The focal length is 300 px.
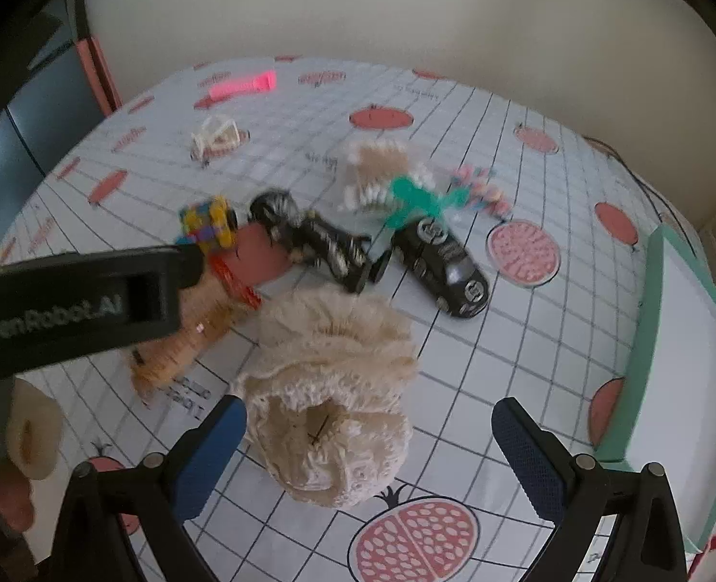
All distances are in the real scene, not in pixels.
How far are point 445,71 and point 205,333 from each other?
54.2 cm

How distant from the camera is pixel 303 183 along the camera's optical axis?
0.250 metres

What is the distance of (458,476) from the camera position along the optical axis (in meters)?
0.130

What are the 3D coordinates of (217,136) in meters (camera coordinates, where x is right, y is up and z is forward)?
(-0.157, 0.173, 0.269)

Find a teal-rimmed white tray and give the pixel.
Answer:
(650, 309)

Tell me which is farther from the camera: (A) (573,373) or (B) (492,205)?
(B) (492,205)

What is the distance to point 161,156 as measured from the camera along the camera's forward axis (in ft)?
0.954

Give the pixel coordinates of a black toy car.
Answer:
(313,241)

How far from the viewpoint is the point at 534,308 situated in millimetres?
174

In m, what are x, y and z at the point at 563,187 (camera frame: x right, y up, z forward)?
(0.215, 0.113, 0.244)

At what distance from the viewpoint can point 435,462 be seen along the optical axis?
13.4 centimetres

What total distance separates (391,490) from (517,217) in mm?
223

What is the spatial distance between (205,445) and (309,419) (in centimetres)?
5.8

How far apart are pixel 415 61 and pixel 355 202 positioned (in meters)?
0.411

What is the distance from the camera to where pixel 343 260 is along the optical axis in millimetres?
164

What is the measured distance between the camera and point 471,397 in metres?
0.151

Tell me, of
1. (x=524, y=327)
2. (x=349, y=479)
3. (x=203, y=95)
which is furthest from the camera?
(x=203, y=95)

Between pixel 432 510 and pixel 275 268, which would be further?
pixel 275 268

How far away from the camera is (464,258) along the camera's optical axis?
0.547ft
